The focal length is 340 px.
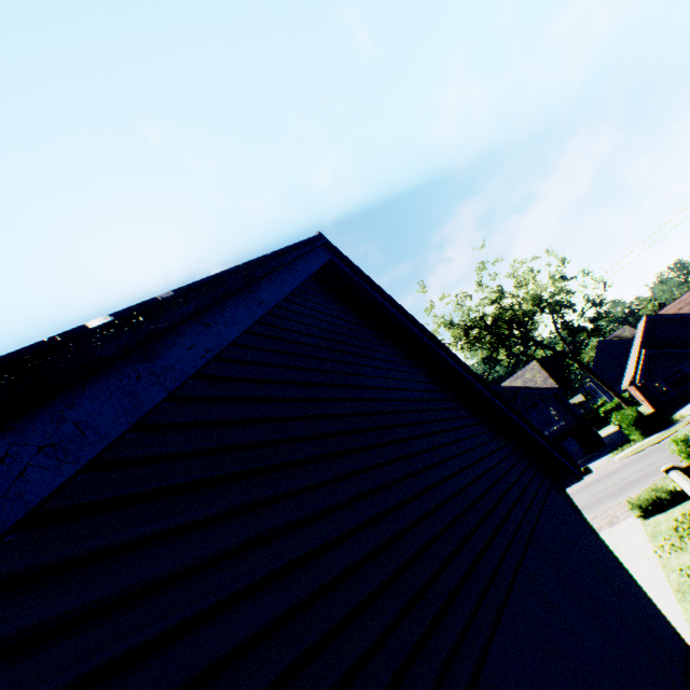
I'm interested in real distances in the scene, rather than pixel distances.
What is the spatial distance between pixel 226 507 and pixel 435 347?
4271 mm

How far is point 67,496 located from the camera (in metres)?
1.21

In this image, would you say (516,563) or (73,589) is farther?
(516,563)

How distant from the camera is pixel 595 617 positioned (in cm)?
372

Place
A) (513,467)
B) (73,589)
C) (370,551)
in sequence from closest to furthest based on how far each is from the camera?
(73,589)
(370,551)
(513,467)

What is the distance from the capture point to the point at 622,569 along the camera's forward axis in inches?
232

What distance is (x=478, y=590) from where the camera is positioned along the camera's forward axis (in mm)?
2543

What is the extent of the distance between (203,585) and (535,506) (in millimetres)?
4992

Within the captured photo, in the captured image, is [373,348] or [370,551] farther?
[373,348]

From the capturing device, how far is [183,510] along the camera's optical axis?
57.1 inches

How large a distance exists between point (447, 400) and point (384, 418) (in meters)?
2.36

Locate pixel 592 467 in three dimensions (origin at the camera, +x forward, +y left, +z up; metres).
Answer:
(28.14, -20.18, -9.98)

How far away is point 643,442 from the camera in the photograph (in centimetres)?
2486

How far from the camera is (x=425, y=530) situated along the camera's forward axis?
2582 millimetres

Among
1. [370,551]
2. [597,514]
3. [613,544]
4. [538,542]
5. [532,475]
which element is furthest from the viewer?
[597,514]

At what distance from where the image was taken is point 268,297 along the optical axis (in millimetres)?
2434

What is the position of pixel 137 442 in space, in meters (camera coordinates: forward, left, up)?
(1.51, 0.91, -0.43)

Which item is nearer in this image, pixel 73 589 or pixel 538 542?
pixel 73 589

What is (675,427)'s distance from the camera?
23.2 meters

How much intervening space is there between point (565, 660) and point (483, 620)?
1.08m

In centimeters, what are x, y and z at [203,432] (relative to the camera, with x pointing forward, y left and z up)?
(178, 73, -45)

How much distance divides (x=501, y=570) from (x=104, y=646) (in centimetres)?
304

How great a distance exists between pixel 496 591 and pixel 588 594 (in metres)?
2.30
